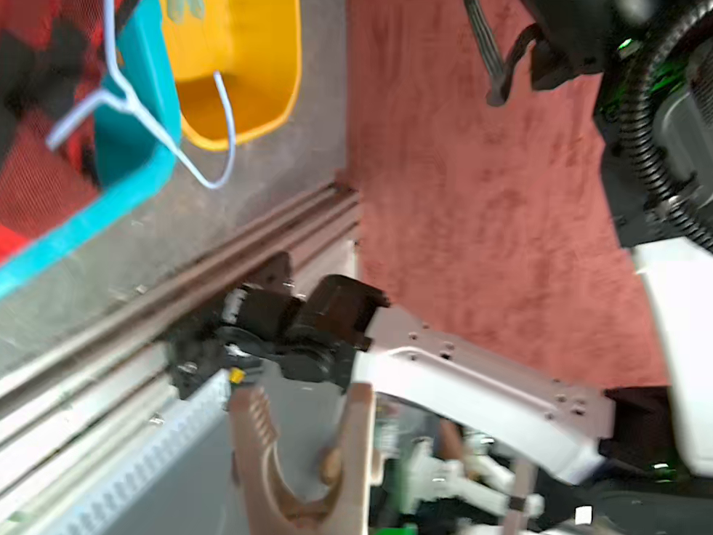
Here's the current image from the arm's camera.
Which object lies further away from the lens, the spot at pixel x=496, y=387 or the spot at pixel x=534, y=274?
Given the spot at pixel x=496, y=387 and the spot at pixel x=534, y=274, the farther one from the lens is the spot at pixel x=534, y=274.
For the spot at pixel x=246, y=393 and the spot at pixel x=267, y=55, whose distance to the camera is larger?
Between the spot at pixel x=246, y=393 and the spot at pixel x=267, y=55, the object deeper in the scene is the spot at pixel x=267, y=55.
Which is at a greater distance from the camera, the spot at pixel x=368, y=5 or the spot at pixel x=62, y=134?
In terms of distance to the camera, between the spot at pixel x=368, y=5 and the spot at pixel x=62, y=134 the larger belongs to the spot at pixel x=368, y=5.
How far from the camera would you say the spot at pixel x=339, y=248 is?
Seen from the camera, the spot at pixel x=339, y=248 lies at a depth of 27.7 inches.
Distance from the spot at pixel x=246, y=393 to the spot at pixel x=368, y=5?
The 3D distance between the spot at pixel x=368, y=5 and the spot at pixel x=246, y=393 comes to 26.0 inches.
